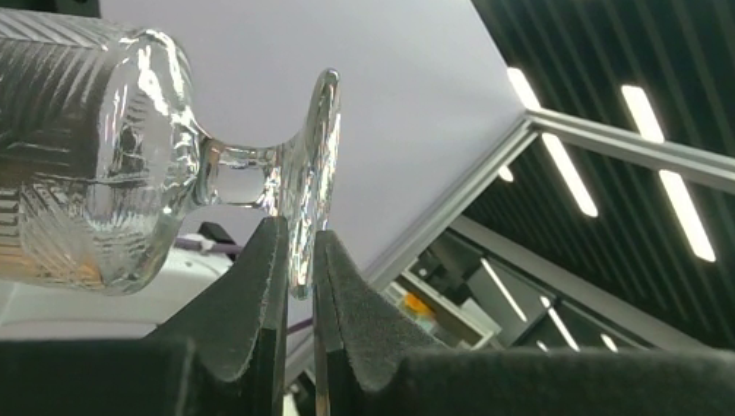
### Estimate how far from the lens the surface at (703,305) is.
About 389.0 cm from the camera.

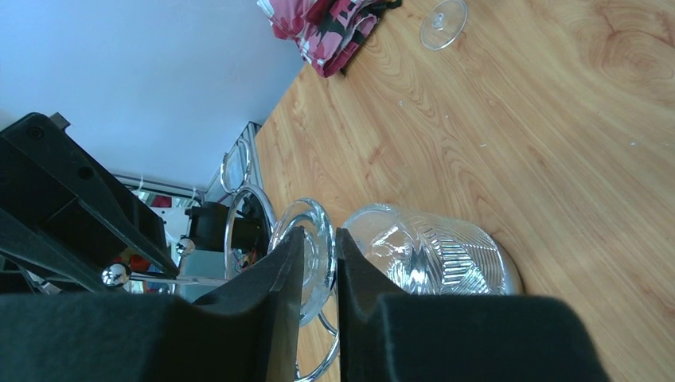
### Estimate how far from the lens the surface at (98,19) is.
About 59.9 cm from the camera.

